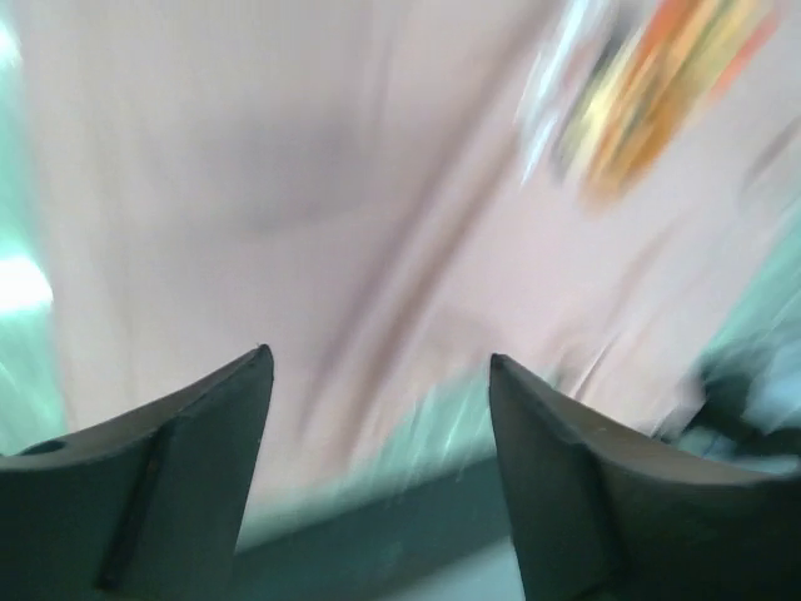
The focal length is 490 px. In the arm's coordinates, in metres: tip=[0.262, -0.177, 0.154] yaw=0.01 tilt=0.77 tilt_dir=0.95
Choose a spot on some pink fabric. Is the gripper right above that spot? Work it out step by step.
Pink fabric: at (288, 174)
Spot straight below the gripper: (263, 272)
Offset right in the picture ≈ 0.016 m
Offset up in the picture ≈ 0.052 m
Picture right, in the arm's axes = (cos(yaw), sin(yaw)) = (cos(0.01), sin(0.01)) = (1.000, 0.010)
Picture up, in the arm's axes = (-sin(yaw), cos(yaw)) = (-0.010, 1.000)
Move = offset right × picture right + offset up × picture up = 0.016 × (1.000, 0.010) + 0.052 × (-0.010, 1.000) = (0.015, 0.052) m
Target = tip + move = (0.262, -0.177) + (0.015, 0.052) = (0.277, -0.125) m
Length of the move = √(0.015² + 0.052²) = 0.054 m
Lined up (within 0.02 m)? 0.054 ≥ 0.02, so no
